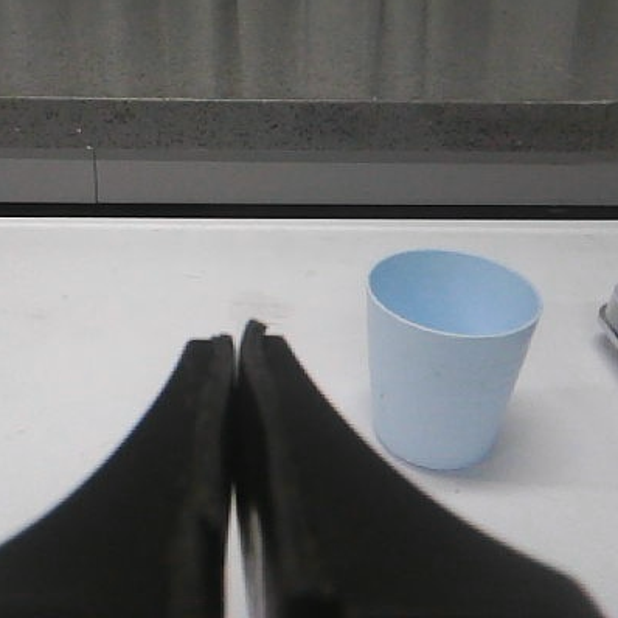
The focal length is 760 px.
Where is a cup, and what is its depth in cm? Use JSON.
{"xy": [451, 357], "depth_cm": 31.7}
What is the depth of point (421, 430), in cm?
34.7
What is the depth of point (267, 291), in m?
0.500
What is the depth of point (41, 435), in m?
0.373
